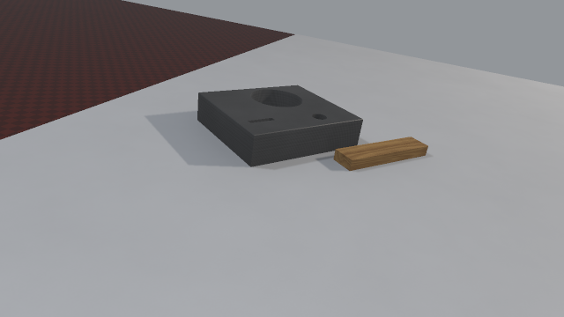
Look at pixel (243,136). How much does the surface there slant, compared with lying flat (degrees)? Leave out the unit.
90
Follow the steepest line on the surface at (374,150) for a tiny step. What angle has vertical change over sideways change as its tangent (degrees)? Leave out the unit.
0
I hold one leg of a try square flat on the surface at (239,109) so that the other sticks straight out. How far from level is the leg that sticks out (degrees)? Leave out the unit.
90
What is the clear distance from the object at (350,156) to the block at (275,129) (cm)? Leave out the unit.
1.3
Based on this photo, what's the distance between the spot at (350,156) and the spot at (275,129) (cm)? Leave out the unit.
6.5
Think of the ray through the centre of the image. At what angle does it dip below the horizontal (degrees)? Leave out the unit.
26
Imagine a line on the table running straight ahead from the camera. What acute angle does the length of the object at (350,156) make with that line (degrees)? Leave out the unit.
55
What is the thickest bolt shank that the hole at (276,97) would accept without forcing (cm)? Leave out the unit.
4.9
